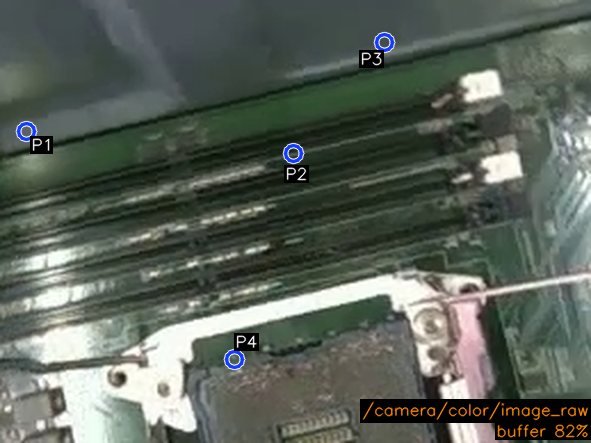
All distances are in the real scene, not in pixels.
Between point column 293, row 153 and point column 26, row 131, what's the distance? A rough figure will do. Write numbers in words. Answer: Seven centimetres
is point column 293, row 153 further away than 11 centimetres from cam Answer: Yep
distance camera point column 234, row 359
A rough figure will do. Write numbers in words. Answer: Twenty-three centimetres
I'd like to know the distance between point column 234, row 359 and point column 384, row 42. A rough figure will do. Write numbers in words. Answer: Nine centimetres
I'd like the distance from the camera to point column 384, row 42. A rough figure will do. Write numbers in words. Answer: Twenty-two centimetres
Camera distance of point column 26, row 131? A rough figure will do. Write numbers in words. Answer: Twenty-three centimetres
